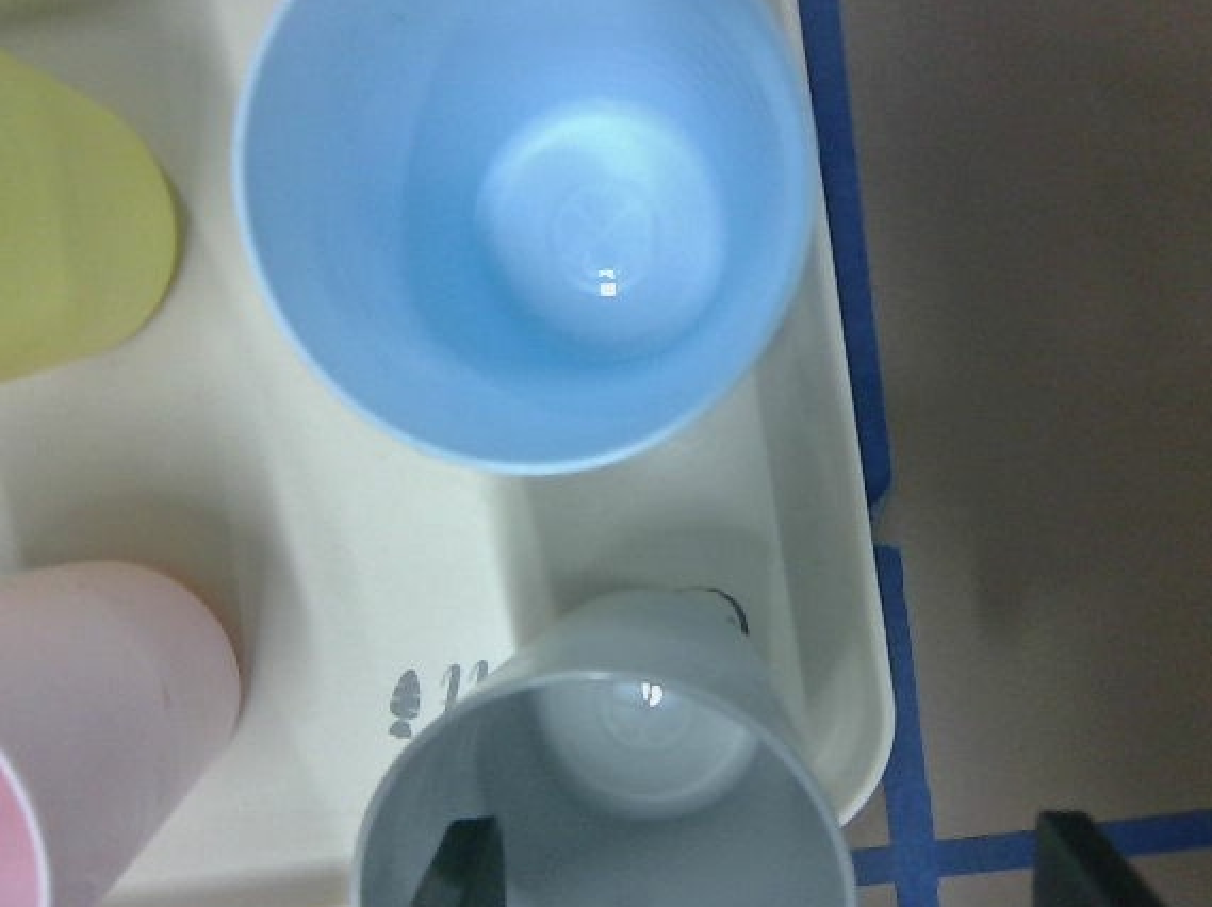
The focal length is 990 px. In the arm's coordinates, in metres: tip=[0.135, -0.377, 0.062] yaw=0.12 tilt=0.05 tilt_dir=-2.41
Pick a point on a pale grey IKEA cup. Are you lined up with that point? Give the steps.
Pale grey IKEA cup: at (678, 863)
Going straight down, the gripper lands at: (754, 700)
Gap right in the picture ~ -0.017 m
Gap up in the picture ~ -0.026 m
Picture right, in the arm's axes = (cos(yaw), sin(yaw)) = (cos(0.12), sin(0.12)) = (0.993, 0.120)
Picture up, in the arm's axes = (-sin(yaw), cos(yaw)) = (-0.120, 0.993)
Move = gap right * picture right + gap up * picture up = -0.017 * (0.993, 0.120) + (-0.026) * (-0.120, 0.993) = (-0.014, -0.028) m
Target = tip + move = (0.135, -0.377) + (-0.014, -0.028) = (0.121, -0.405) m
Distance to move = sqrt((-0.014)**2 + (-0.028)**2) = 0.031 m
Lined up (within 0.02 m)? 0.031 >= 0.02, so no
